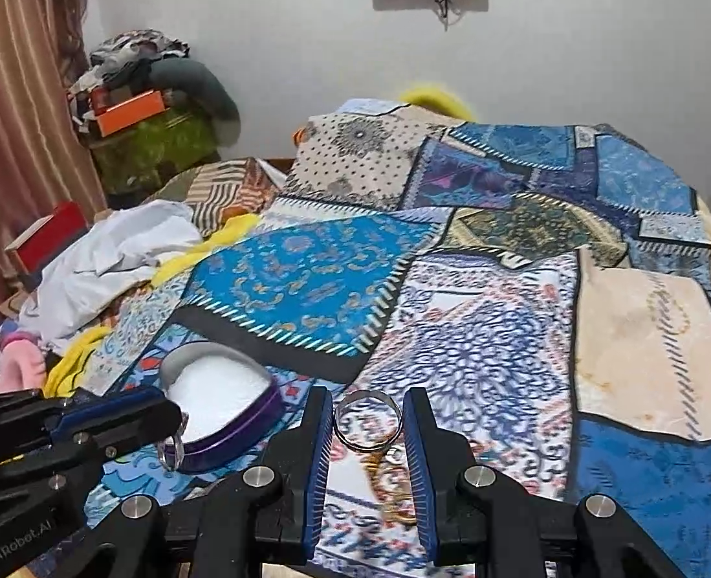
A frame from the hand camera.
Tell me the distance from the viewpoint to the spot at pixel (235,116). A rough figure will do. 167 centimeters from the camera.
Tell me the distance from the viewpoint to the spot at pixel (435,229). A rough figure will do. 49 centimeters from the camera.
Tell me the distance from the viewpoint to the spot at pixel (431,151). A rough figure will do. 67 centimeters from the camera.
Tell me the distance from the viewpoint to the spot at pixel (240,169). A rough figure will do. 110 centimeters from the camera.
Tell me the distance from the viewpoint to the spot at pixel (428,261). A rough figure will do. 38 centimeters from the camera.
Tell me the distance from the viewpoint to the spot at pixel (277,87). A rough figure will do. 154 centimeters from the camera.
